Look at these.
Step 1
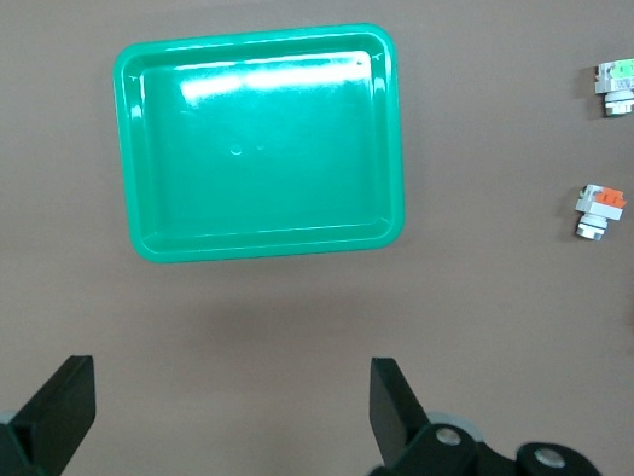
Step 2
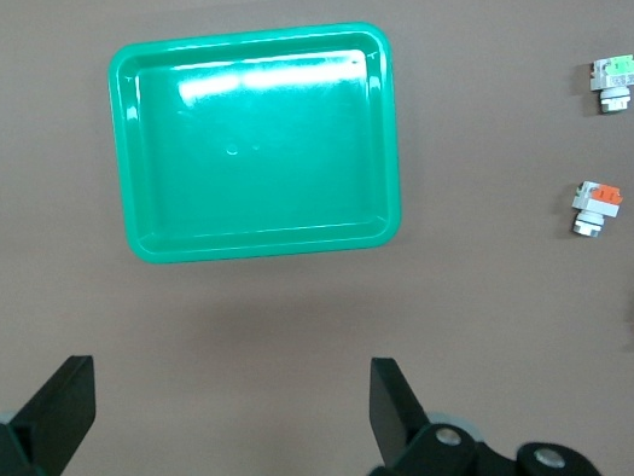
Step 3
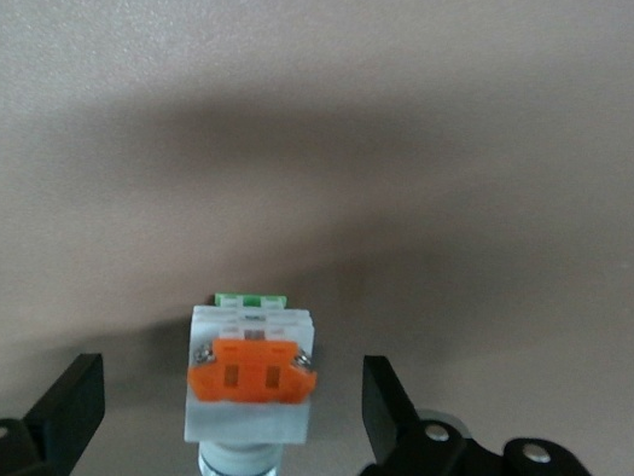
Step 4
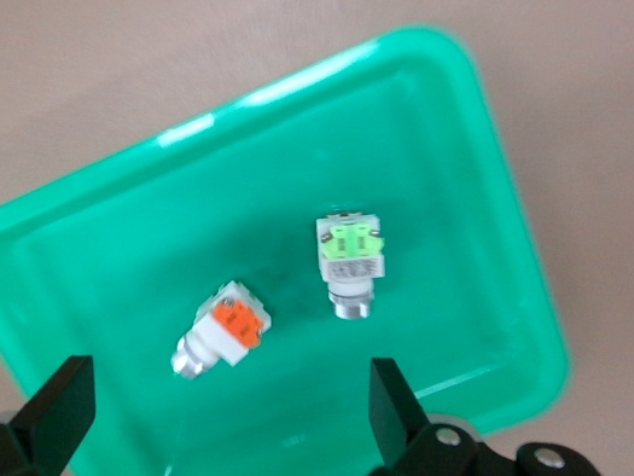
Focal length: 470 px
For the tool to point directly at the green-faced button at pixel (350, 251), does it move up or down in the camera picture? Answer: up
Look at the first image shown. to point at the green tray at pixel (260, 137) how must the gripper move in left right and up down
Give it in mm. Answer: 6 millimetres right, 92 millimetres up
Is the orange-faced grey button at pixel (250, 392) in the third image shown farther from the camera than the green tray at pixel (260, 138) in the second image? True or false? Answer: false
